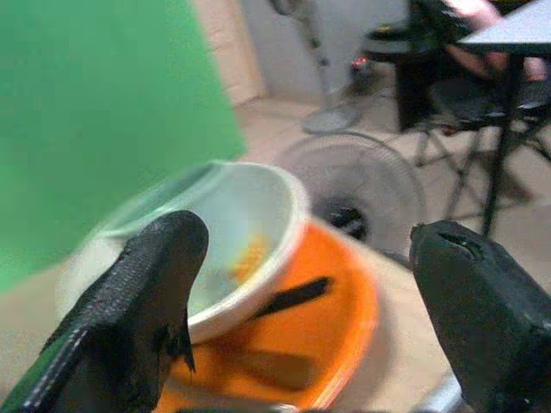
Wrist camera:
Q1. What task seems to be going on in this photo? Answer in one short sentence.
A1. The gripper seems to be handling a tilted pale bowl with something yellow in it over an orange dish.

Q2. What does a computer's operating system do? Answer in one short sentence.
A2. It manages the computer's hardware and lets other programs run on it.

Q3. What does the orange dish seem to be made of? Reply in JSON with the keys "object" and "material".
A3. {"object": "orange dish", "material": "plastic"}

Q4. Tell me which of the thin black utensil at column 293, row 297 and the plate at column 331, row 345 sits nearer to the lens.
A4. the plate

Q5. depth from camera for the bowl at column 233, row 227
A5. around 219 mm

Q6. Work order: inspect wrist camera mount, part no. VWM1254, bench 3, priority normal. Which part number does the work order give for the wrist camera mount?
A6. Part no. VWM1254

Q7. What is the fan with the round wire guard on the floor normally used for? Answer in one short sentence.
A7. It is used to blow air and keep people cool.

